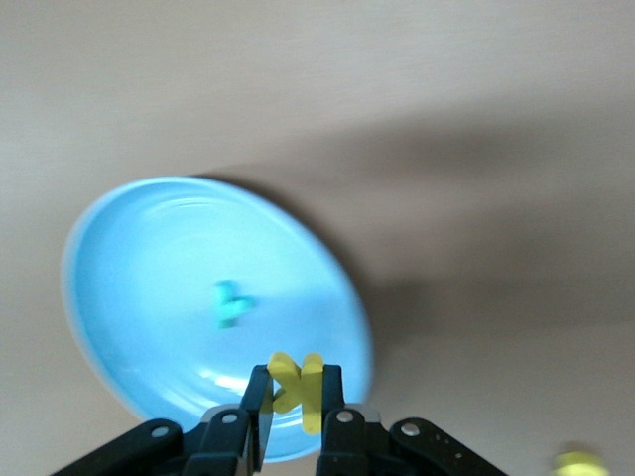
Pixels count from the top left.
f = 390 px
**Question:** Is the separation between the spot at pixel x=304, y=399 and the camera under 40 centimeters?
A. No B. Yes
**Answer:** B

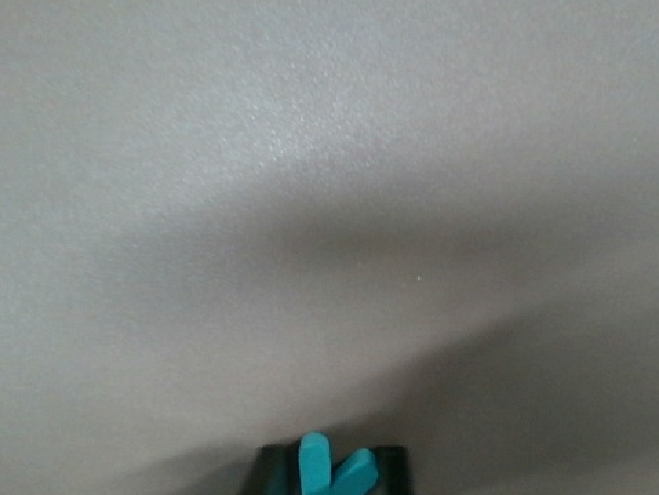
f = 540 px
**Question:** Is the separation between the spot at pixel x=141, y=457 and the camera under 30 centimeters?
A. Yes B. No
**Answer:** A

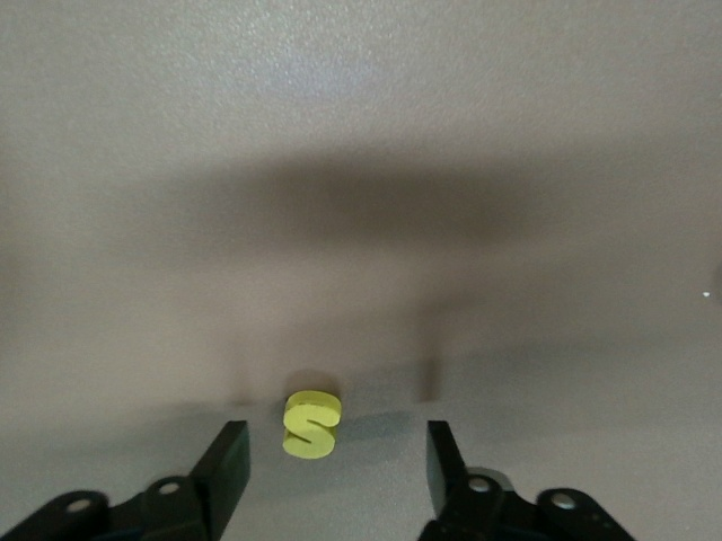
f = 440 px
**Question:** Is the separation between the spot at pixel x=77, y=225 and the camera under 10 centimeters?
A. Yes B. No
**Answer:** B

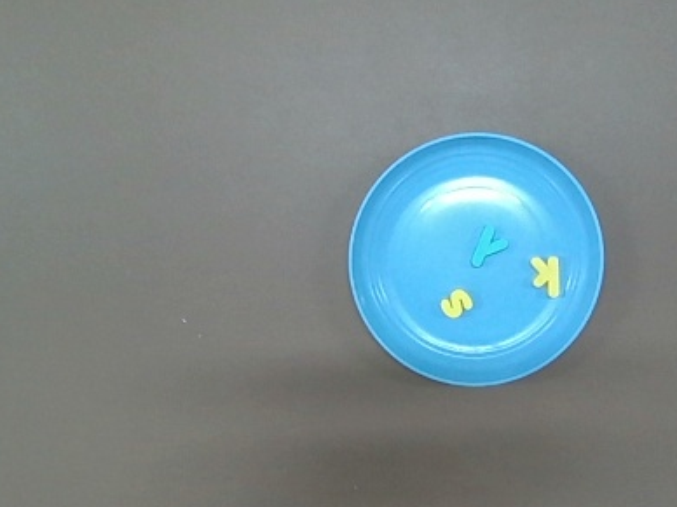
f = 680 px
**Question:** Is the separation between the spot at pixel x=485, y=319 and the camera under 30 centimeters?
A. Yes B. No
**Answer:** B

